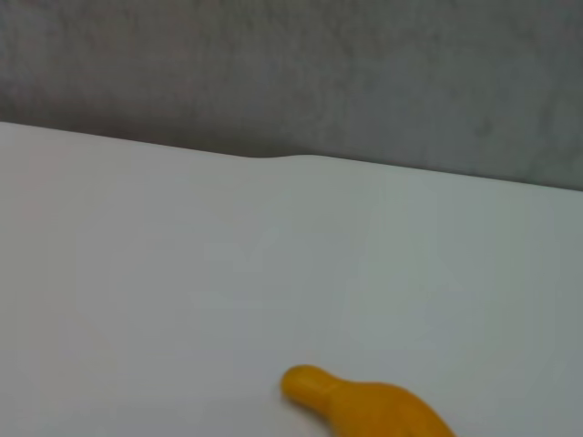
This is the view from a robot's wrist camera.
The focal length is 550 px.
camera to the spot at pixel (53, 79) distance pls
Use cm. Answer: 49.0
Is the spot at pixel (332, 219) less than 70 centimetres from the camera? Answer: yes
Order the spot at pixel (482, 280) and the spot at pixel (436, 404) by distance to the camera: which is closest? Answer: spot at pixel (436, 404)
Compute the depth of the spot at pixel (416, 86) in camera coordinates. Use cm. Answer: 43.1
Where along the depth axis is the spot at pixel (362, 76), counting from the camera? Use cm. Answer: 43.6
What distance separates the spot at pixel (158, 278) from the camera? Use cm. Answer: 31.3
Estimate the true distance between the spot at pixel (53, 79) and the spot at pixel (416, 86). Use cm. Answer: 31.4
